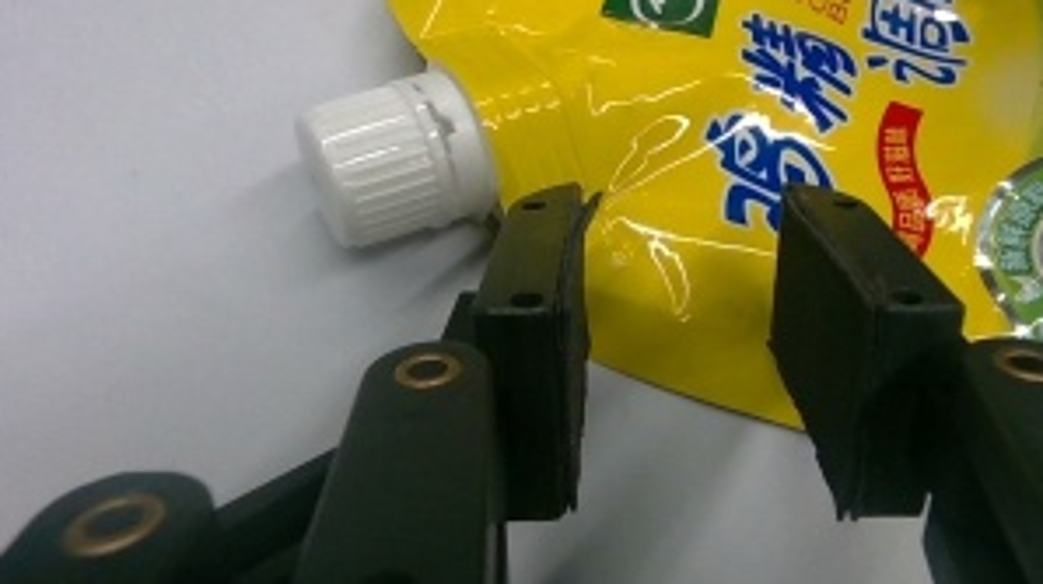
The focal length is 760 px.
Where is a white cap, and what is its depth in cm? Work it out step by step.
Position in the image: (397, 155)
Edge pixels: (316, 184), (481, 135)
Span in the image = sqrt((481 - 316)^2 + (184 - 135)^2) = 172 px
Actual span ≈ 2.4 cm
Depth = focal length * actual span / span in the image = 760 * 2.4 / 172 = 10.6 cm
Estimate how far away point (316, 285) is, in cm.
10.7
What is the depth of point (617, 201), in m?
0.103
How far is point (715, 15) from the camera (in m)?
0.124
